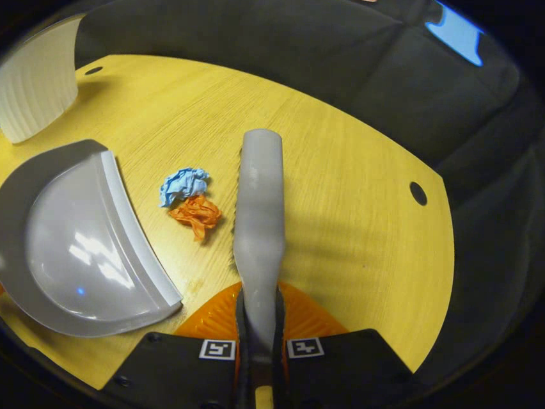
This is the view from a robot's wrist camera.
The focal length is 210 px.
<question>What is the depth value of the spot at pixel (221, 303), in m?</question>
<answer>0.100</answer>
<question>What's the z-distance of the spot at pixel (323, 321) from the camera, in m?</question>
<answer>0.084</answer>
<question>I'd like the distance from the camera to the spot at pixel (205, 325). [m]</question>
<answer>0.079</answer>
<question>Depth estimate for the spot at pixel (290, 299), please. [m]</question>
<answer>0.106</answer>
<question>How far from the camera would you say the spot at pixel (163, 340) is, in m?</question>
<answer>0.058</answer>
